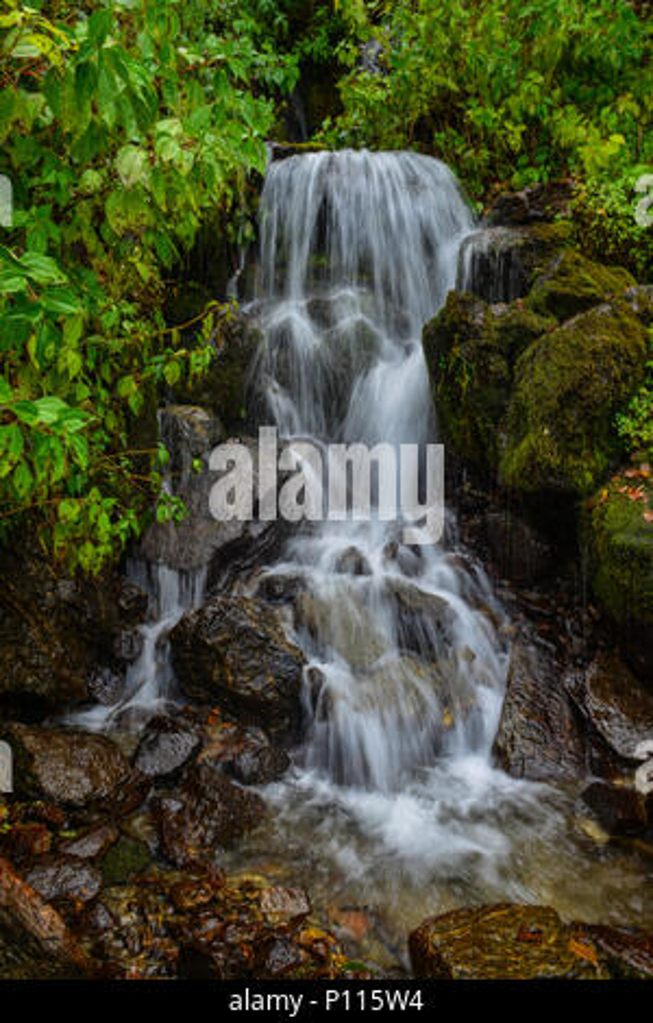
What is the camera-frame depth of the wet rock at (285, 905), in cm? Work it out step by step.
Opposite edges: (260, 905), (309, 905)
Real size across the line of sight ~ 25.4 cm
Size in the image = 309 - 260 = 49 px
Focal length ~ 590 px
Distance from the camera = focal length * real size / size in the image = 590 * 25.4 / 49 = 305.8 cm
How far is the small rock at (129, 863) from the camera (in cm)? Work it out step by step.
Opposite edges: (101, 873), (146, 844)
Real size across the line of sight ~ 29.6 cm
Size in the image = sqrt((146 - 101)**2 + (873 - 844)**2) = 54 px
Distance from the camera = focal length * real size / size in the image = 590 * 29.6 / 54 = 323.4 cm
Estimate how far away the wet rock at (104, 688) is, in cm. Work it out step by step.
Opposite edges: (107, 666), (107, 705)
Real size across the line of sight ~ 31.3 cm
Size in the image = 705 - 666 = 39 px
Distance from the camera = focal length * real size / size in the image = 590 * 31.3 / 39 = 473.5 cm
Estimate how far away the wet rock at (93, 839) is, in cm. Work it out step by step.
Opposite edges: (65, 855), (116, 828)
Real size across the line of sight ~ 32.1 cm
Size in the image = sqrt((116 - 65)**2 + (855 - 828)**2) = 58 px
Distance from the camera = focal length * real size / size in the image = 590 * 32.1 / 58 = 326.5 cm
